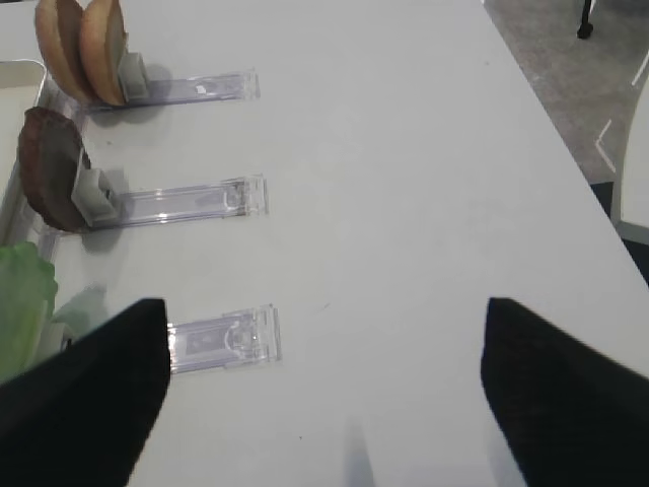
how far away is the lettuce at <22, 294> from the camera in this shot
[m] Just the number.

0.289

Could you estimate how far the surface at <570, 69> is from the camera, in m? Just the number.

1.815

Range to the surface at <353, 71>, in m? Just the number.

0.519

